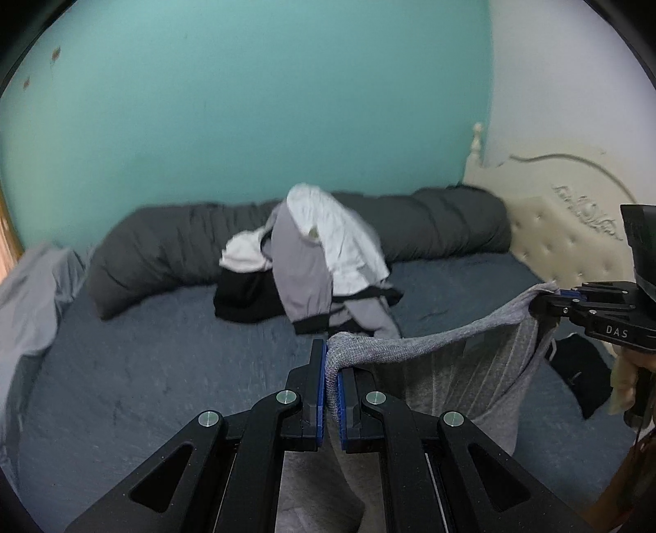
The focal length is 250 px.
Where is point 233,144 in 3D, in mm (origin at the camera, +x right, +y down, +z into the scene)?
(-376, -527, 850)

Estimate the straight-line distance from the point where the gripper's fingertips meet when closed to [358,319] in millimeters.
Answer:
516

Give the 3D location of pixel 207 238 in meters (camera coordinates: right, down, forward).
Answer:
(-0.393, -0.128, 0.747)

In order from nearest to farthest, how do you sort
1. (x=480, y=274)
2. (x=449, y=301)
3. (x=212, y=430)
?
1. (x=212, y=430)
2. (x=449, y=301)
3. (x=480, y=274)

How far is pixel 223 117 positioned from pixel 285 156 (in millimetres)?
311

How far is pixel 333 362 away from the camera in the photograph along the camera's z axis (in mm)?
98

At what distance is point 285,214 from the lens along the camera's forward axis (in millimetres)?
706

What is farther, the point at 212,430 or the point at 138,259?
the point at 138,259

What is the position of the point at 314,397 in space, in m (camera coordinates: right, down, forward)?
(-0.005, 0.041, 0.080)

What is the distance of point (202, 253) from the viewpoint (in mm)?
720

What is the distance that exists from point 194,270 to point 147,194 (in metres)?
0.504

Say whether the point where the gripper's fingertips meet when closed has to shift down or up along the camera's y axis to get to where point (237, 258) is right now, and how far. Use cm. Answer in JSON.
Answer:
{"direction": "up", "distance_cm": 9.0}

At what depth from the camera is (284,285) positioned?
25.77 inches

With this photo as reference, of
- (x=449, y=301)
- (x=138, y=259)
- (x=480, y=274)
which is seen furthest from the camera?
(x=480, y=274)

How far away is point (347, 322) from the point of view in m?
0.657

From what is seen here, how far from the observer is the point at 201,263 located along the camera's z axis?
2.347ft

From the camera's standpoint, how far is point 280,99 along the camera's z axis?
2.597 feet

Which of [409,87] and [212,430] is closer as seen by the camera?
[212,430]

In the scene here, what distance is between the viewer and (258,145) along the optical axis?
2.891 ft

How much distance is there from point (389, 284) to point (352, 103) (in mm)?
749

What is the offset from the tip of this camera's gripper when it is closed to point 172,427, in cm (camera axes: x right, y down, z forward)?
(-33.1, 28.3, 26.0)

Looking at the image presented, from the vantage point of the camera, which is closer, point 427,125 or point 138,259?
point 138,259

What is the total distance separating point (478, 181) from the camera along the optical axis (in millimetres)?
1093

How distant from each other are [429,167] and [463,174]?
0.246 metres

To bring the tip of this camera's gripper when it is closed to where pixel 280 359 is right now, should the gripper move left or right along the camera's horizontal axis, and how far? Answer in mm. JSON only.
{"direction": "left", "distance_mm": 115}

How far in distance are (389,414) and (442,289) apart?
0.842m

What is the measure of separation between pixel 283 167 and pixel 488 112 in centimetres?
114.1
